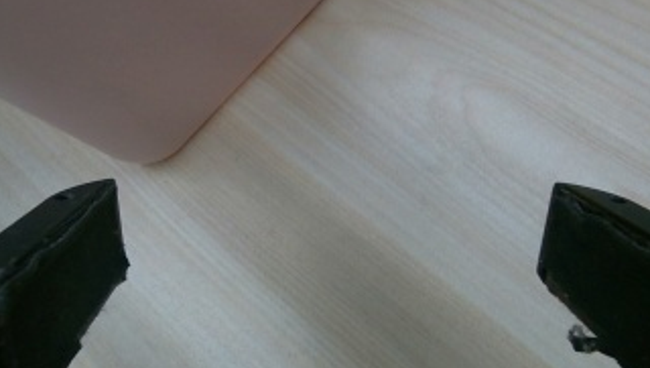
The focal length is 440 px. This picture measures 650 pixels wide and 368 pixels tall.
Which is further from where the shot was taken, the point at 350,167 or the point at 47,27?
the point at 350,167

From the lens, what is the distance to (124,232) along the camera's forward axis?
17.9cm

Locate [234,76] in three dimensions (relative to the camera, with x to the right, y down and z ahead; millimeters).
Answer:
(-38, -45, 179)

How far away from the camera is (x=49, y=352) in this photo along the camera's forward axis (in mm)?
65

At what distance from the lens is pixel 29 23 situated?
0.095 meters

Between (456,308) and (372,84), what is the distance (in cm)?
9.4

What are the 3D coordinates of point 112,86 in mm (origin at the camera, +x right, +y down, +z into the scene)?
(-66, -30, 131)

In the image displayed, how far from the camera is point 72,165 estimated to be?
188 millimetres

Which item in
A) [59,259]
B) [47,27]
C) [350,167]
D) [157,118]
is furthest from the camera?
[350,167]

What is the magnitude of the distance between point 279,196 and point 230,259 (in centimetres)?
3.2

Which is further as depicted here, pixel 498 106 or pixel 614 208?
pixel 498 106

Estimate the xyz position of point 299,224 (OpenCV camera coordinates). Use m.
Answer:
(-0.010, 0.016, 0.176)

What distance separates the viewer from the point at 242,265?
0.568 feet

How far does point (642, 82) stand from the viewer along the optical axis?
18.2cm

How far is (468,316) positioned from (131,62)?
14.4 centimetres

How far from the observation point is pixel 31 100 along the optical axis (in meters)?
0.119

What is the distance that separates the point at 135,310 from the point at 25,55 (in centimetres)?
10.7

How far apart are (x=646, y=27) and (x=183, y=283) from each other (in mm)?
214

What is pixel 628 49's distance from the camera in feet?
0.608

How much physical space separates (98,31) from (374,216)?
11.5 cm

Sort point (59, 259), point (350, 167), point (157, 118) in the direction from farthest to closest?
point (350, 167), point (157, 118), point (59, 259)

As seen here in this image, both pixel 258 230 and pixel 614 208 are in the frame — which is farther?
pixel 258 230

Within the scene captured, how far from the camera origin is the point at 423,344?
0.163m
